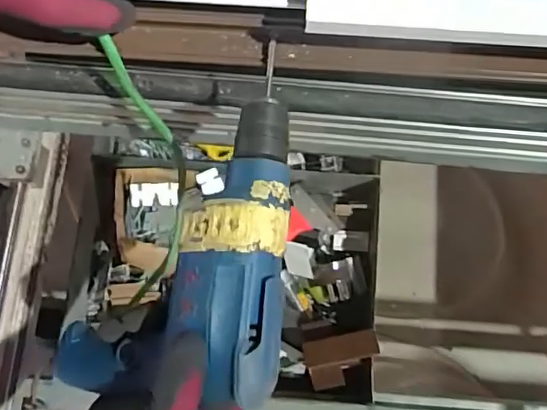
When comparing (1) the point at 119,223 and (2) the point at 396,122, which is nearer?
(2) the point at 396,122

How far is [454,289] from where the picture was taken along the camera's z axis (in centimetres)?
124.2

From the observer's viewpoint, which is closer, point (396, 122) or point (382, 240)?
point (396, 122)

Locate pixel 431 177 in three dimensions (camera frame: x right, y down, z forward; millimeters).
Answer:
(392, -67, 1328)

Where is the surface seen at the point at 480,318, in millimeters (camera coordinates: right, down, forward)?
(477, 262, 1237)

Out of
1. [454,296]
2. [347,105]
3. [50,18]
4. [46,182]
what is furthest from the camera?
[454,296]

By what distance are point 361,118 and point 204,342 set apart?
0.804 ft

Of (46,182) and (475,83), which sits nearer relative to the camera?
(475,83)

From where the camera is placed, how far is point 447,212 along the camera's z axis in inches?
51.10

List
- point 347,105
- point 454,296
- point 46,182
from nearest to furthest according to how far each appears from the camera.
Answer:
1. point 347,105
2. point 46,182
3. point 454,296

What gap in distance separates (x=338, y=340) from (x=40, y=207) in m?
0.386

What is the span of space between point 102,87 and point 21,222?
0.215 metres

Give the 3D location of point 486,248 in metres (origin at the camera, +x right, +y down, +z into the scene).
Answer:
(0.505, 0.104, 1.270)

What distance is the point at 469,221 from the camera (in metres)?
1.286

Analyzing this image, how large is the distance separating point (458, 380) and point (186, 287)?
99.6cm

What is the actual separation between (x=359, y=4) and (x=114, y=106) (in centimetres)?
25.5

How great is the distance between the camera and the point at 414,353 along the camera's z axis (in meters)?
1.225

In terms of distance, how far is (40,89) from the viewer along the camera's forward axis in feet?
1.555

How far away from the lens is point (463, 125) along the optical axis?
462 mm

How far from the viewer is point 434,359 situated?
1.220 meters

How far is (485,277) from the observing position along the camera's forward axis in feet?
4.101

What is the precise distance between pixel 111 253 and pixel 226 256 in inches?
18.54

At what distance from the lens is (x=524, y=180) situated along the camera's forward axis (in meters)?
1.289
